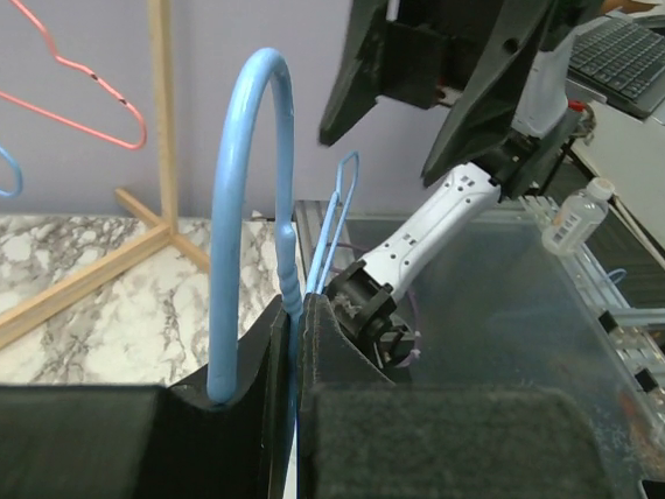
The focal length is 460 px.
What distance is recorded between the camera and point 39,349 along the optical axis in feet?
1.879

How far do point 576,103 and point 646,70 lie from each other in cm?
14.6

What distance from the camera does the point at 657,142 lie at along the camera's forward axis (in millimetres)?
2348

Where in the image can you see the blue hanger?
[222, 289]

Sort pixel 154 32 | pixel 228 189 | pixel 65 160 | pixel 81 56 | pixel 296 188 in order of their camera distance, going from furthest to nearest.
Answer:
pixel 296 188 → pixel 65 160 → pixel 81 56 → pixel 154 32 → pixel 228 189

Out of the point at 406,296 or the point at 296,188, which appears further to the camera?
the point at 296,188

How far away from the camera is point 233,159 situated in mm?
75

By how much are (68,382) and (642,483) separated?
2.467ft

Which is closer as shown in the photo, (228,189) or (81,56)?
(228,189)

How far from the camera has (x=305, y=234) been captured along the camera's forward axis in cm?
81.0

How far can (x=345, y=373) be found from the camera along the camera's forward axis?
83mm

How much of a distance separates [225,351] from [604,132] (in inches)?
121.75

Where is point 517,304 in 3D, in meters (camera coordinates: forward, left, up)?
(0.795, -0.319, -0.096)

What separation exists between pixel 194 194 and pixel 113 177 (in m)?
0.133

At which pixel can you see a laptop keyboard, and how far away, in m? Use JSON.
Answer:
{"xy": [643, 62], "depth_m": 0.651}

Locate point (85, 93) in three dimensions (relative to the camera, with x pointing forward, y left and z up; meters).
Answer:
(0.638, 0.352, 0.222)

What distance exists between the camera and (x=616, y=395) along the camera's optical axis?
27.79 inches

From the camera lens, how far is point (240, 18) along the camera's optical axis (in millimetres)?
600

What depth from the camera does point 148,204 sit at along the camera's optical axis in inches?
31.55
